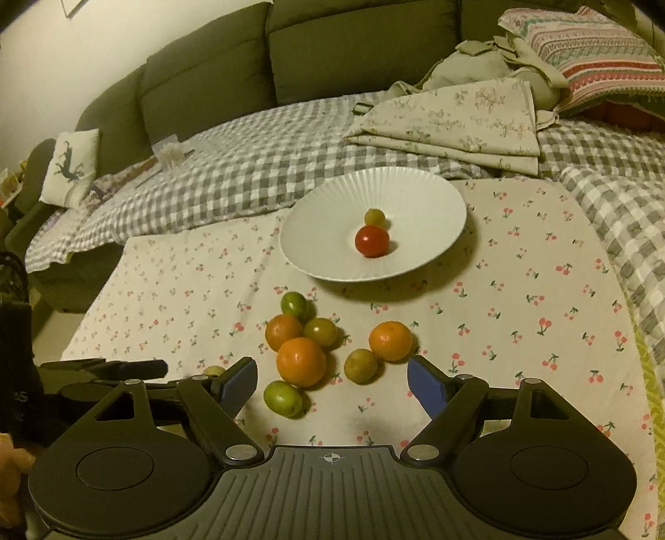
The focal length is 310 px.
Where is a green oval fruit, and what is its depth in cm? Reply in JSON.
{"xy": [294, 304], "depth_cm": 30.6}
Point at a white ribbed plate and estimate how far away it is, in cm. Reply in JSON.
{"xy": [426, 210], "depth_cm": 35.2}
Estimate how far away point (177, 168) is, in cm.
62.8
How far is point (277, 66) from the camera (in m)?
0.78
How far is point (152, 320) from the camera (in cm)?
38.8
